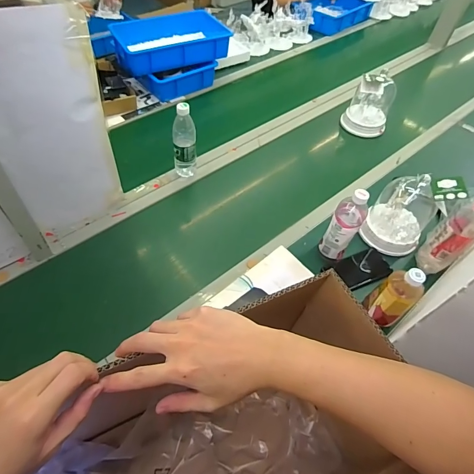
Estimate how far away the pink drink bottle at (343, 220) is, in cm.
78.5
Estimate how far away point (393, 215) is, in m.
0.768
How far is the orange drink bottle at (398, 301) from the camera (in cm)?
69.3
